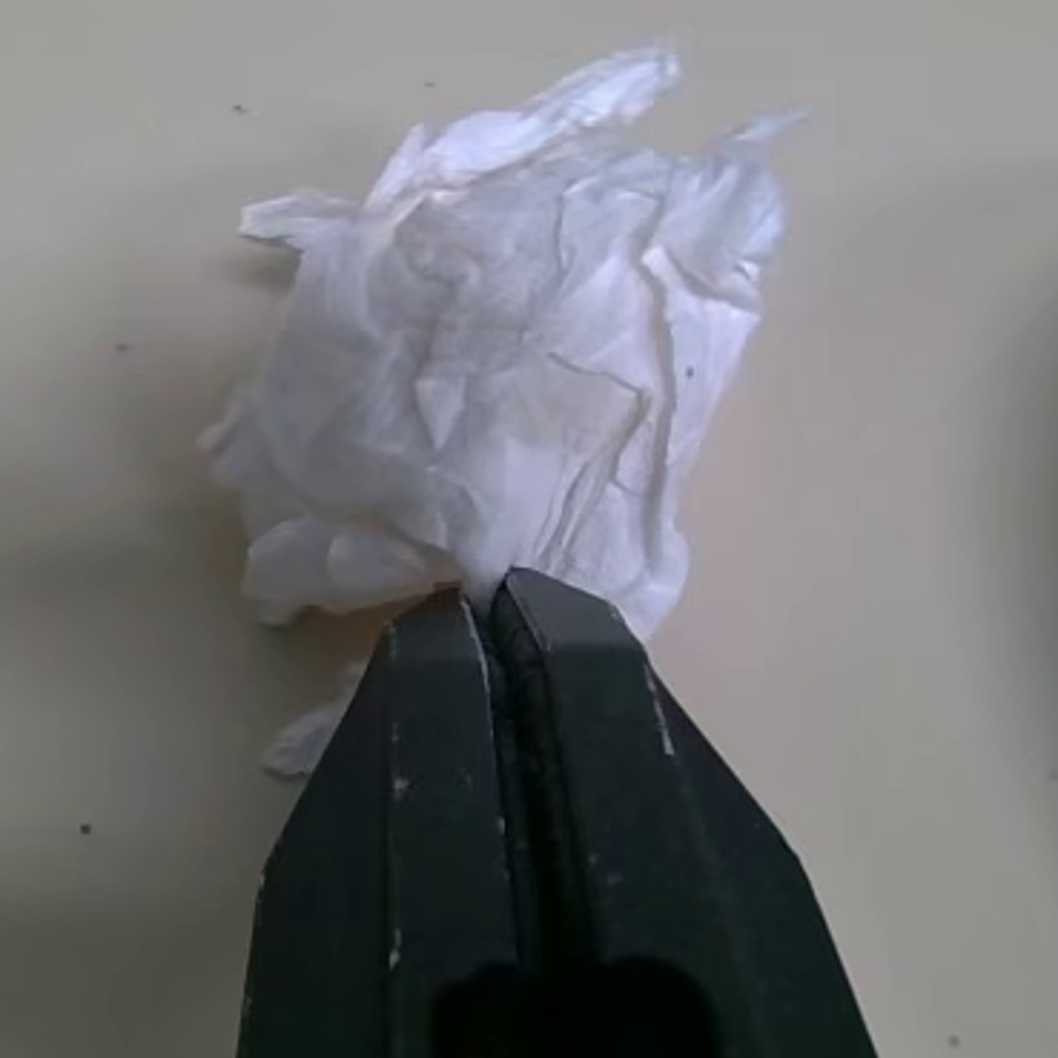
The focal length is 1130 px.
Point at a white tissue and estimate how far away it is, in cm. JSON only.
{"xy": [503, 359], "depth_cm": 10.2}
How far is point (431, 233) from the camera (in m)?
0.106
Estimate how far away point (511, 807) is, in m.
0.070
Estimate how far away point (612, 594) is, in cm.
10.5
